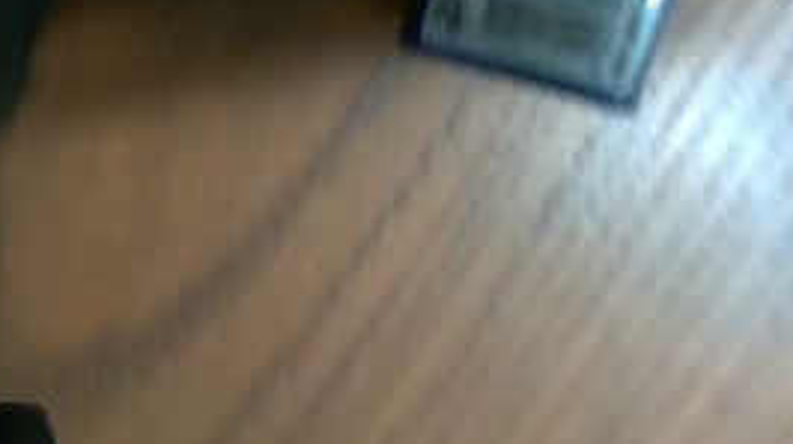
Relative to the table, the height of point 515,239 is 0.00 m.
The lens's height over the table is 0.17 m.
